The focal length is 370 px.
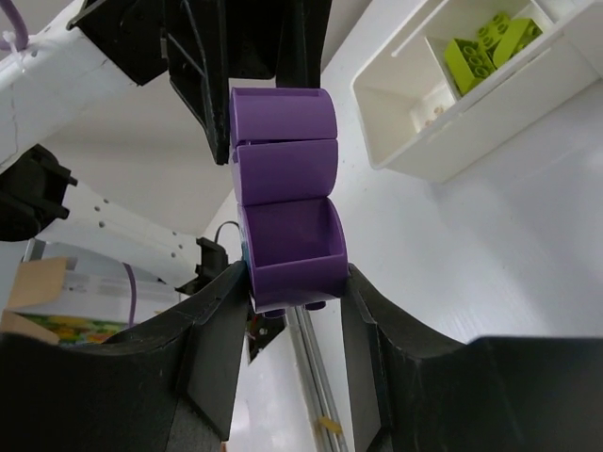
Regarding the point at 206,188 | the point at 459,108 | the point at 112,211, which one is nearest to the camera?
the point at 459,108

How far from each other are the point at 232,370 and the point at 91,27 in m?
0.249

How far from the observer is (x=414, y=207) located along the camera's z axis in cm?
42.4

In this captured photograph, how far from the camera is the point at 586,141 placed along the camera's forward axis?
297mm

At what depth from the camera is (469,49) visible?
1.169 ft

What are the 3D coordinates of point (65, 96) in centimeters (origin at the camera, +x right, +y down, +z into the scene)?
(-18.8, -9.8, 28.1)

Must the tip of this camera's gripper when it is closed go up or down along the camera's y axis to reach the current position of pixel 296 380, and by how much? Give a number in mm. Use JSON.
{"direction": "down", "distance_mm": 198}

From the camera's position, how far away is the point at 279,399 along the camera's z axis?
0.527 meters

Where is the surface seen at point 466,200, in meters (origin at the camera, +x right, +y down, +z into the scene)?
(0.158, -0.023, 0.372)

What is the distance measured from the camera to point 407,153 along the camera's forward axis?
33.8 centimetres

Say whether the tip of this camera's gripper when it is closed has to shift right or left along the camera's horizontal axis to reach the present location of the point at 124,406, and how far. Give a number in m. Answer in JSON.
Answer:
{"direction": "left", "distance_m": 0.021}

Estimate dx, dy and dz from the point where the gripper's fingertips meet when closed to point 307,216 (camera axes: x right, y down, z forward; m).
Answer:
(0.005, -0.022, -0.020)

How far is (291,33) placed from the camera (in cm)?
17.0

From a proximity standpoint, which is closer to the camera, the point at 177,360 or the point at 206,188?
the point at 177,360

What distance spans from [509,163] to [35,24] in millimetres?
624

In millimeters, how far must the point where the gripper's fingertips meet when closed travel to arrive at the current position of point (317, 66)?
92

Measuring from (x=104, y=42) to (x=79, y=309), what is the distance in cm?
70.4

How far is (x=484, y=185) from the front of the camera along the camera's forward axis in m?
0.360

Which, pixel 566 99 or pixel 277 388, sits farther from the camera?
pixel 277 388

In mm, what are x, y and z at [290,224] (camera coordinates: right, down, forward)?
(-7, 0, 127)

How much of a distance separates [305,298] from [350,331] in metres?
0.026

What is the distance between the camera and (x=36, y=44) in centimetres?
25.9

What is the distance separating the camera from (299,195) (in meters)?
0.128

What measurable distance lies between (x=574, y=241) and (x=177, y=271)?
44.5 cm

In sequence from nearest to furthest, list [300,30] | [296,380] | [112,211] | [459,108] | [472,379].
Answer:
[472,379]
[300,30]
[459,108]
[112,211]
[296,380]

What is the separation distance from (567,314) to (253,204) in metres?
0.274

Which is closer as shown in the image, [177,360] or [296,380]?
[177,360]
